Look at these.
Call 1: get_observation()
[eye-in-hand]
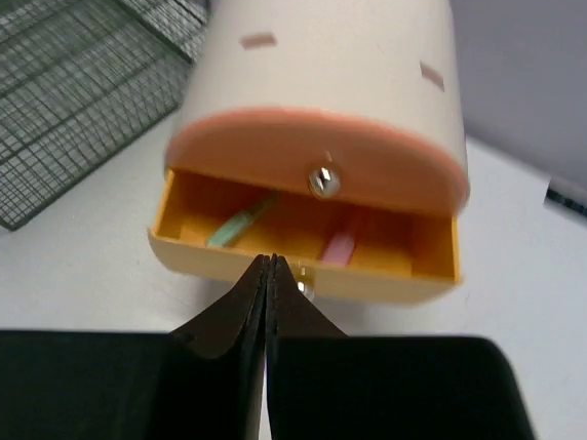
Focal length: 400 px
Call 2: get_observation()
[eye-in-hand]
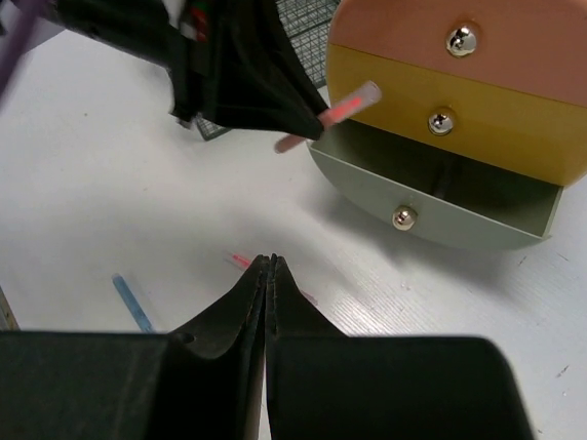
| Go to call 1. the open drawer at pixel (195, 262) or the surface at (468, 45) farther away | surface at (468, 45) |
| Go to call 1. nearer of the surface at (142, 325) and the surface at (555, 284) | surface at (142, 325) |
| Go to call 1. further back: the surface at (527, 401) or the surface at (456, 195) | surface at (527, 401) |
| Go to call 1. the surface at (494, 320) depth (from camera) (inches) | 18 |
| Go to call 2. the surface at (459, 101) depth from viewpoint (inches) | 12 |
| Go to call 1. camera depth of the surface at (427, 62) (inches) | 11 |
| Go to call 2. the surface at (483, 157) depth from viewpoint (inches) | 13 |
